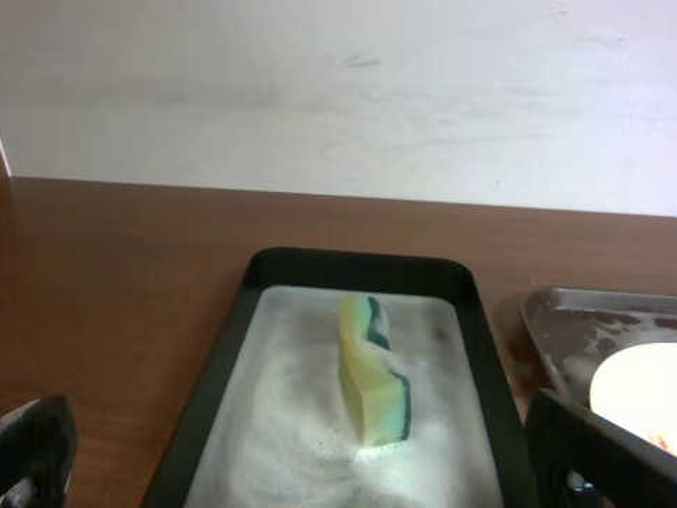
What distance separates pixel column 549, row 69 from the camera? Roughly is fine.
~53 centimetres

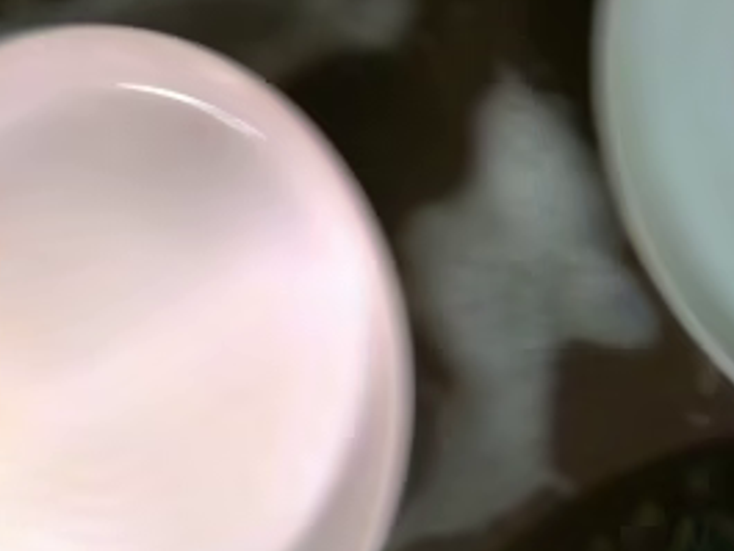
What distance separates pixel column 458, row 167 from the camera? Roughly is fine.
~23 centimetres

